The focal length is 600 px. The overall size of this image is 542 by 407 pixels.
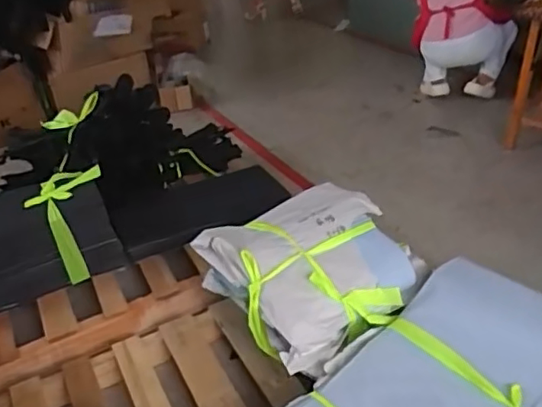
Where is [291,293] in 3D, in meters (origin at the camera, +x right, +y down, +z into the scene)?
(0.047, 0.204, 1.361)

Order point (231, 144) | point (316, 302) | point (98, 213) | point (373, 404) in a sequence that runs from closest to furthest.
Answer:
1. point (373, 404)
2. point (316, 302)
3. point (98, 213)
4. point (231, 144)

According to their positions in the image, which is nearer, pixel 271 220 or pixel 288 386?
pixel 288 386

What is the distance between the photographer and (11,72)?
268.4 cm

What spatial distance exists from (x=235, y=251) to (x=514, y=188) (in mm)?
1212

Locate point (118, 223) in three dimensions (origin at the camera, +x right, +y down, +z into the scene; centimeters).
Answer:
(-49.3, 6.4, 191.6)

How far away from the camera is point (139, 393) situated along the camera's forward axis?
1.483m

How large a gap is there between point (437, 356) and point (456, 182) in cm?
105.5

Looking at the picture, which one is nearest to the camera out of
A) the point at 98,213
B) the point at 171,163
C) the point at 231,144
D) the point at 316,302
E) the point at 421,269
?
the point at 316,302

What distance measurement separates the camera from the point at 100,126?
2.100 meters

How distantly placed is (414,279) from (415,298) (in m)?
0.050

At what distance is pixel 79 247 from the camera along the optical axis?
1.755 m

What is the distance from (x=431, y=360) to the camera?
1199 mm

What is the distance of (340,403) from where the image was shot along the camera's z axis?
46.64 inches

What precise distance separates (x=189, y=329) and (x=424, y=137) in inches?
52.52

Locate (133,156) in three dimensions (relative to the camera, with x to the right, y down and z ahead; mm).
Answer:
(-494, -168, 2129)

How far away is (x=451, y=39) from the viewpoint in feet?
8.826

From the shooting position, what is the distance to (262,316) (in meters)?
1.364

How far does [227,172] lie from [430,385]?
1.289m

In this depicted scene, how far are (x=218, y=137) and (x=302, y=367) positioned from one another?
4.300ft

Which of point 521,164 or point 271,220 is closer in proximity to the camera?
point 271,220

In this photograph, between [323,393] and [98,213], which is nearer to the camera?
[323,393]

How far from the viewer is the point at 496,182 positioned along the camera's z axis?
84.75 inches
